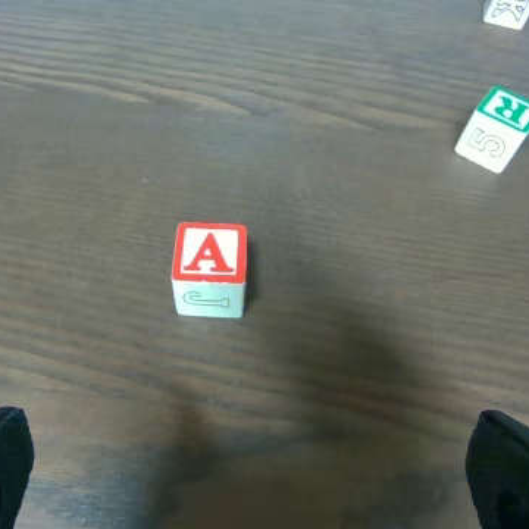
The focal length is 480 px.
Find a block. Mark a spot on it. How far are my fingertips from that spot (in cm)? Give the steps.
Where the fingertips would meet: pixel (241, 434), depth ≈ 9.5 cm
Block: pixel (207, 269), depth ≈ 19.3 cm
Forward = object depth − fingertip depth = 19.3 − 9.5 = 9.8 cm
Right of the fingertips ≈ -1.4 cm
Down from the fingertips ≈ -3.2 cm
Distance = √(forward² + right² + down²) = √(9.8² + (-1.4)² + (-3.2)²) = 10.4 cm
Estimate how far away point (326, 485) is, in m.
0.181
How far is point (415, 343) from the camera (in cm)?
21.4
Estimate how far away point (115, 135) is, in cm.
27.7
